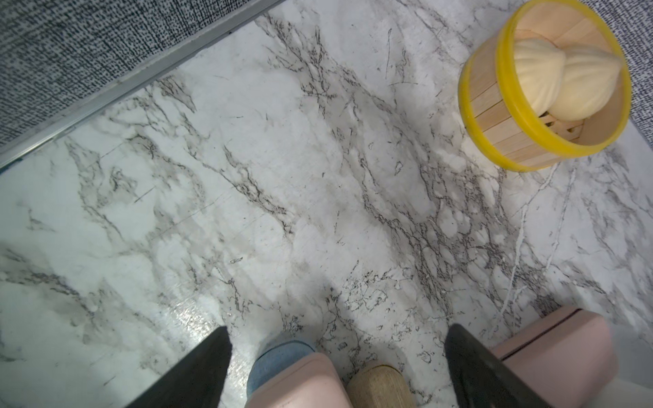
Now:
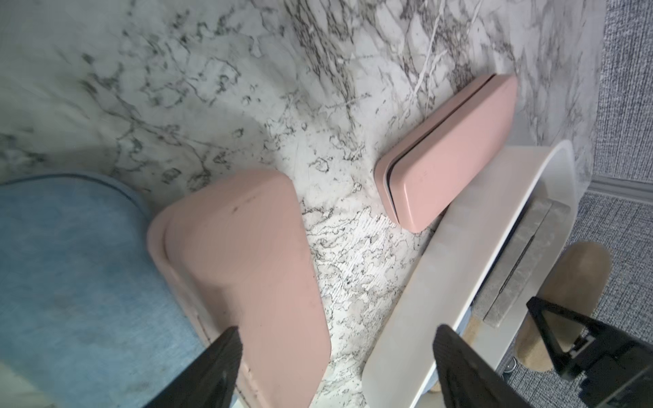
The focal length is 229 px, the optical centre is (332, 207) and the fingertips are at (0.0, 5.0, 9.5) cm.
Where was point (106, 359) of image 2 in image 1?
out of view
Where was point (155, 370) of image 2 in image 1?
out of view
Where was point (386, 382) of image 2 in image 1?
out of view
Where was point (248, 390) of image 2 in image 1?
out of view
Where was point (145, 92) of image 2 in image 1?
[345, 303]
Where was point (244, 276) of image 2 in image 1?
out of view
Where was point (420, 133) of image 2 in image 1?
[513, 346]
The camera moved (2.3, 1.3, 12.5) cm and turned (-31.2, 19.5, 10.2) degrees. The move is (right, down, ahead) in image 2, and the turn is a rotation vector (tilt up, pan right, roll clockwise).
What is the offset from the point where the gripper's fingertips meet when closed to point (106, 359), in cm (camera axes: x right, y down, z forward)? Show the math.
Same point in image 1: out of view, so can't triangulate
Depth by eye ≈ 9.8 cm
Right of the camera ≈ -9.7 cm
Down from the camera ≈ 6.1 cm
Offset = (right, down, depth) − fingertips = (-9.7, 6.1, 9.8) − (0.0, 5.0, 9.5) = (-9.7, 1.1, 0.3) cm
Between the fingers? no
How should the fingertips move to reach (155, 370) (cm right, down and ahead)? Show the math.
Same point in image 1: out of view, so can't triangulate
Depth by eye ≈ 10.9 cm
Right of the camera ≈ -8.5 cm
Down from the camera ≈ 7.3 cm
Offset = (right, down, depth) − fingertips = (-8.5, 7.3, 10.9) − (0.0, 5.0, 9.5) = (-8.5, 2.3, 1.4) cm
Between the fingers? no
